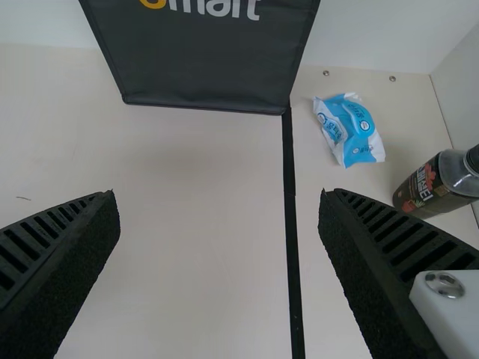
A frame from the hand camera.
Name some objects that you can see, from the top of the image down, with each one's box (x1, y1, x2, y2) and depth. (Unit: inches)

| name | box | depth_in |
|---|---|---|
| blue and white packet | [313, 93, 385, 168] | 18.2 |
| dark glass bottle | [393, 145, 479, 219] | 14.3 |

